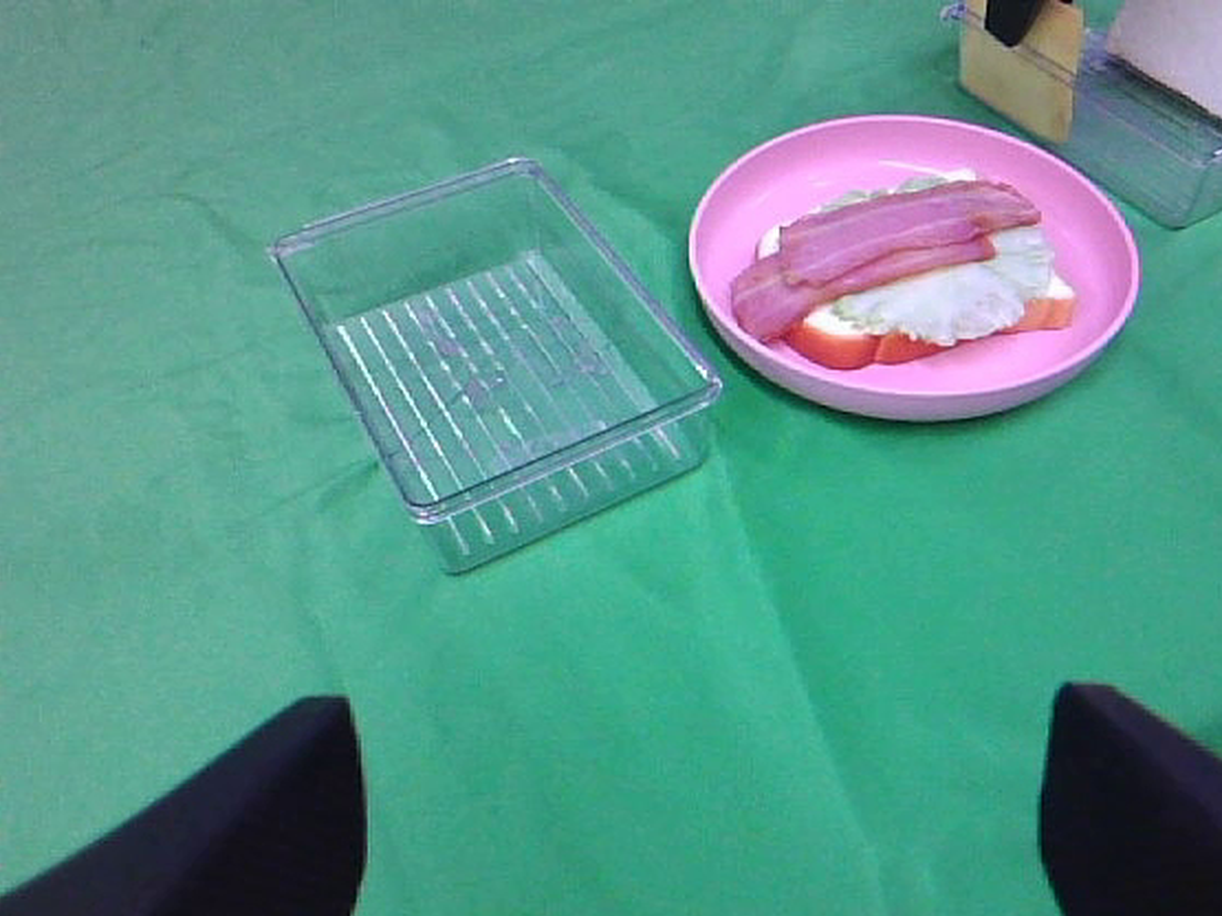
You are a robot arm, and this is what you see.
<question>Swinging the camera to the right, is the bacon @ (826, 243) lost from view earlier or later than the middle of the current shot?</question>
<answer>Later.</answer>
<question>With x increasing rightward, is the step dx from the bacon to the image centre positive?</question>
<answer>No.</answer>
